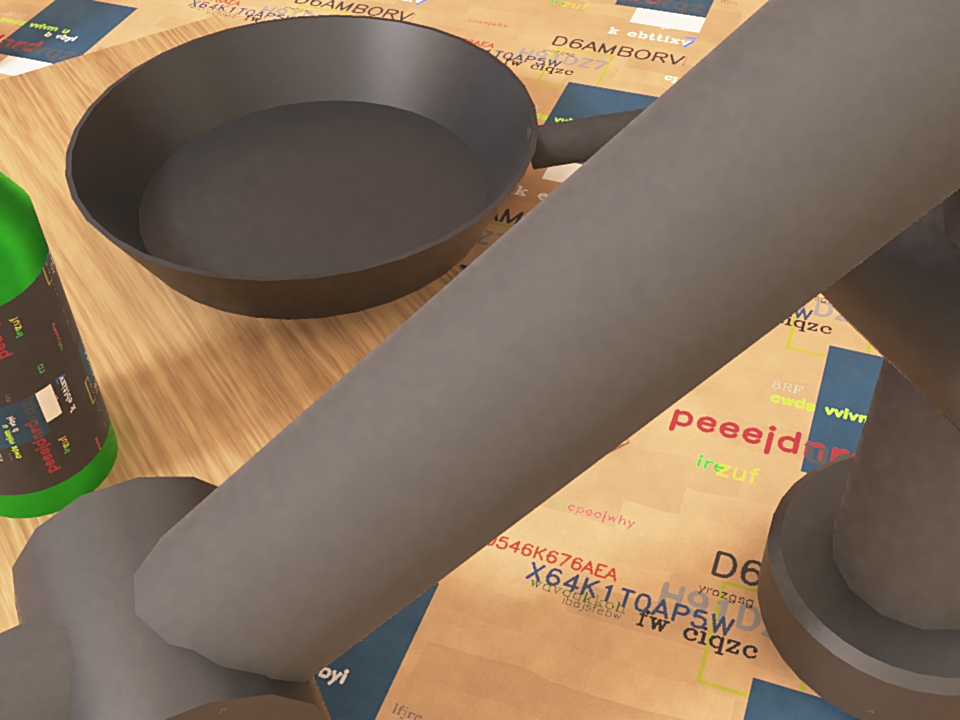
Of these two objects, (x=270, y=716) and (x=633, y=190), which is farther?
(x=270, y=716)

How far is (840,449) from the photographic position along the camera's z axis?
1.637ft

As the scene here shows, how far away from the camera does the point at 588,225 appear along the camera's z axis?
0.270m

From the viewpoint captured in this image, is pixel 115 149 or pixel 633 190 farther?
pixel 115 149

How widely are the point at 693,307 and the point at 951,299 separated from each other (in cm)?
8.3

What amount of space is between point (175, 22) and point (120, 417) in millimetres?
363

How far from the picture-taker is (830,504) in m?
0.432

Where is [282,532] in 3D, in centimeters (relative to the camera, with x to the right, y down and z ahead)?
(-5.2, 4.5, 30.8)

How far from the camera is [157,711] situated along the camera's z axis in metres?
0.311

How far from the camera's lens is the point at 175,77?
664mm

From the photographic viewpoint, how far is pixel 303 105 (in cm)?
69.4

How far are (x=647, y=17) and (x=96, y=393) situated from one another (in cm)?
46.0

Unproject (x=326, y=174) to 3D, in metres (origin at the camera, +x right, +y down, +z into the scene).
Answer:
(-0.084, -0.102, 0.643)

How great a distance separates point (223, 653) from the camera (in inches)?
12.67

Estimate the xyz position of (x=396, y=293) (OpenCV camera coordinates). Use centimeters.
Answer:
(-4.0, -3.2, 56.4)

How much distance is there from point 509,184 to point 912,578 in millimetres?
282

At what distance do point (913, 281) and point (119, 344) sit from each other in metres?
0.375

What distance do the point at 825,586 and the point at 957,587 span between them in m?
0.045

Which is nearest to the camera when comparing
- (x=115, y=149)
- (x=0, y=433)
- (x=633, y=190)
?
(x=633, y=190)

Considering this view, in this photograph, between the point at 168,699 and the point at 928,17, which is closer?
the point at 928,17

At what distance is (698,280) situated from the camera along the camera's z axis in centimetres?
26.1

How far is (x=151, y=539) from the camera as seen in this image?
0.351m

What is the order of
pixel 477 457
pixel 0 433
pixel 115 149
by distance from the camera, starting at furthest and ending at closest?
1. pixel 115 149
2. pixel 0 433
3. pixel 477 457
